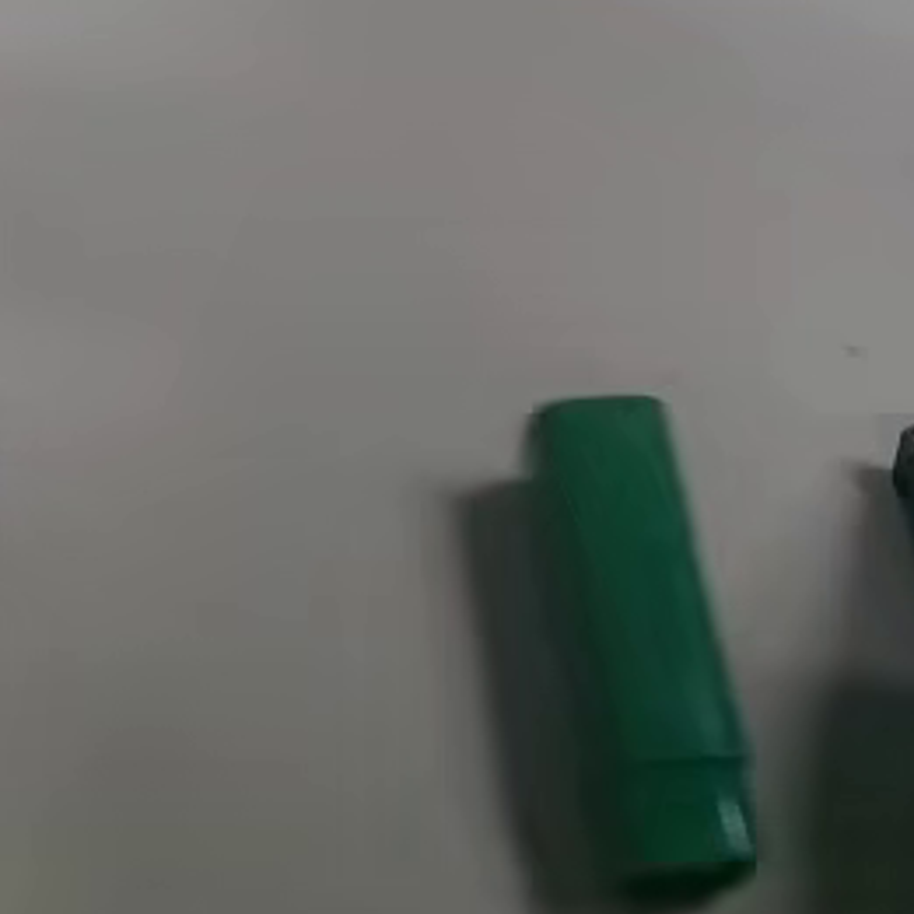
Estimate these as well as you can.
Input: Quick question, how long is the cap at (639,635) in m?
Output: 0.034 metres
